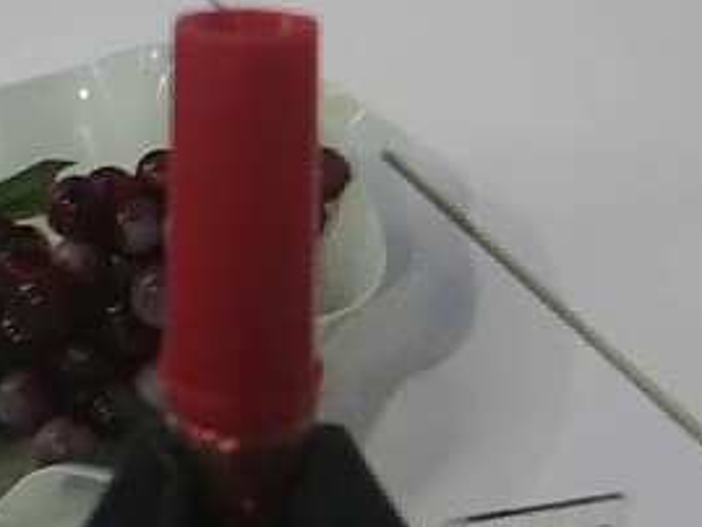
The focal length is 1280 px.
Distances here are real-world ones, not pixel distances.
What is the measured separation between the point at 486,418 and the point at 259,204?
1.007ft

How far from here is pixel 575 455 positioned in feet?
1.254

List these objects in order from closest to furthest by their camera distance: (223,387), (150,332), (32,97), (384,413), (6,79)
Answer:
(223,387) < (150,332) < (384,413) < (32,97) < (6,79)

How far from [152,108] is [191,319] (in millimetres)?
404

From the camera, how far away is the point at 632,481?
37.2 centimetres

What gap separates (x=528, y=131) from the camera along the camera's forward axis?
0.496 meters

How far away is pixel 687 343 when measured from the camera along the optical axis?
40.3cm

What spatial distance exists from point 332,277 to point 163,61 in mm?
141

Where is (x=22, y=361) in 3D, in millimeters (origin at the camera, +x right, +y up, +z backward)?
(-97, -29, -375)

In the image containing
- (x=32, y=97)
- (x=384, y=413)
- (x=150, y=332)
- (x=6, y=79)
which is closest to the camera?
(x=150, y=332)

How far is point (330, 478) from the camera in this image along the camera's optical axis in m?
0.107

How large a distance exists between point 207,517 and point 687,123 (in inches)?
15.83

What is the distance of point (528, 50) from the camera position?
535 millimetres

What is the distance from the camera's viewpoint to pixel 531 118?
50.1 cm

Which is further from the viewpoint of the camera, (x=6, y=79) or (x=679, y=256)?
(x=6, y=79)

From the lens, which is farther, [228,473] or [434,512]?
[434,512]

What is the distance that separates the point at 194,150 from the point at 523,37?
0.459 metres

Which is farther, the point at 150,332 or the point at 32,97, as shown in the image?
the point at 32,97

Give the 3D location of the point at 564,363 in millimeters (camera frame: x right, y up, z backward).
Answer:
(66, -31, -408)

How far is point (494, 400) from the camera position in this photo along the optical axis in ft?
1.326

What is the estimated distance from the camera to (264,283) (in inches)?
4.03

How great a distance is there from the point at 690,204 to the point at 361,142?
114 millimetres

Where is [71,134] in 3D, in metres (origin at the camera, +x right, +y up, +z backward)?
(-0.111, 0.051, -0.499)
